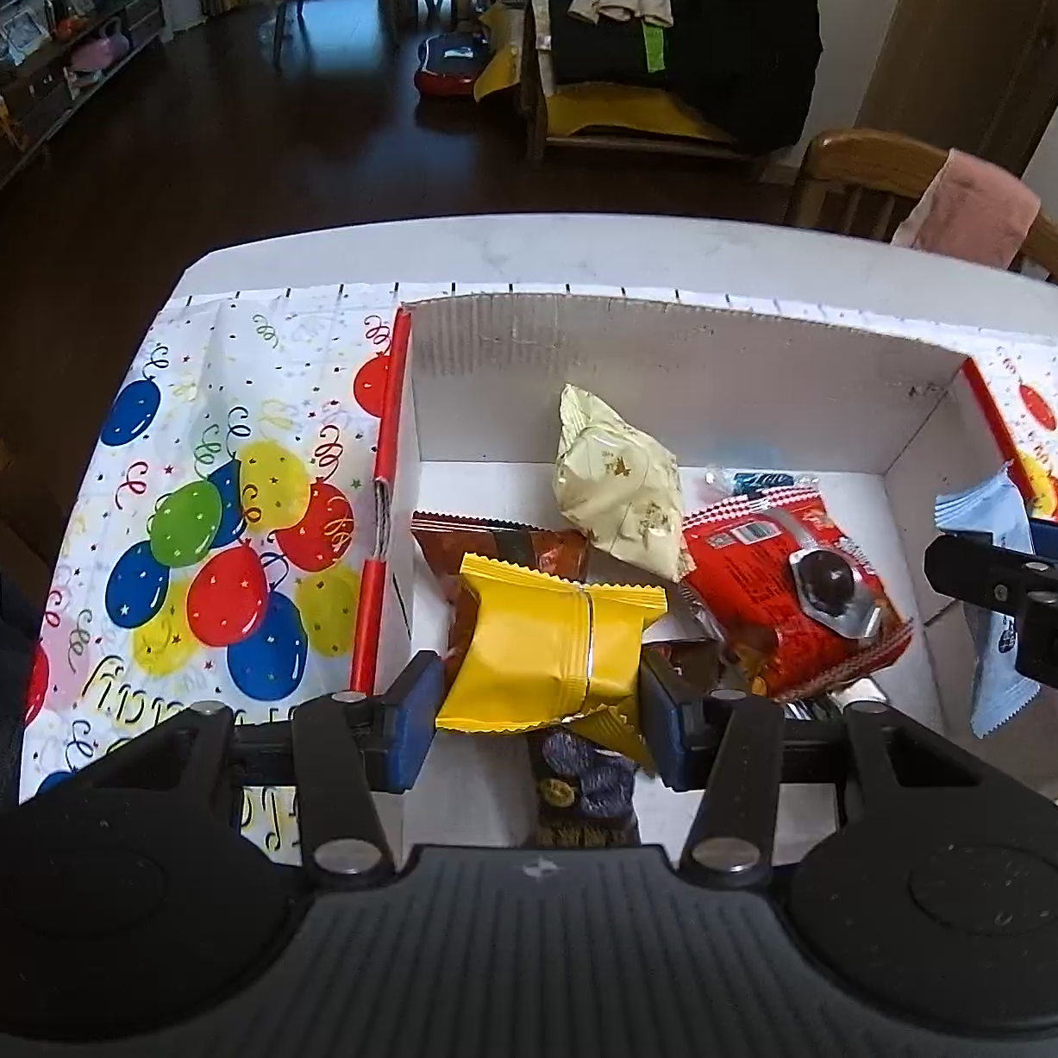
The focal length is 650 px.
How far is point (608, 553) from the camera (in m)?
0.308
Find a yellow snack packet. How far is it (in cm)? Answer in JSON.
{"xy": [556, 647], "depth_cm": 14.6}
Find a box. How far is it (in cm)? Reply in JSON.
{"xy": [892, 421], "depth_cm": 31.3}
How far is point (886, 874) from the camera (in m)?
0.050
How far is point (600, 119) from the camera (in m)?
1.654
